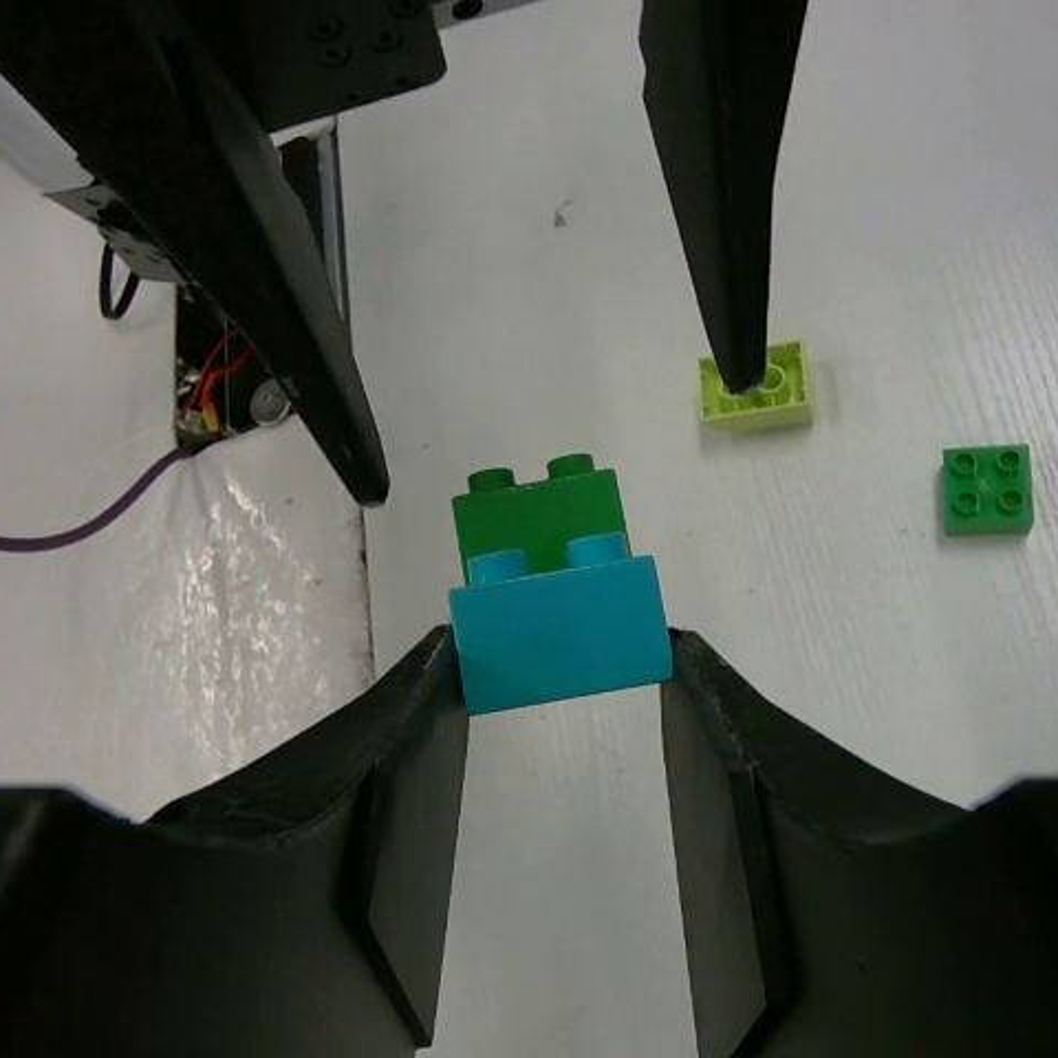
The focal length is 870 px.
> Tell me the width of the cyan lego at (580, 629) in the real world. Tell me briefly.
Just about 1.9 cm.
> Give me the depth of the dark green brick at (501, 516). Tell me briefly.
It's roughly 15.1 cm from the lens.
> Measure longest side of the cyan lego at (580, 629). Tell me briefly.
Probably 3.1 cm.
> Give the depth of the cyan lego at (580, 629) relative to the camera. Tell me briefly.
Roughly 13.0 cm.
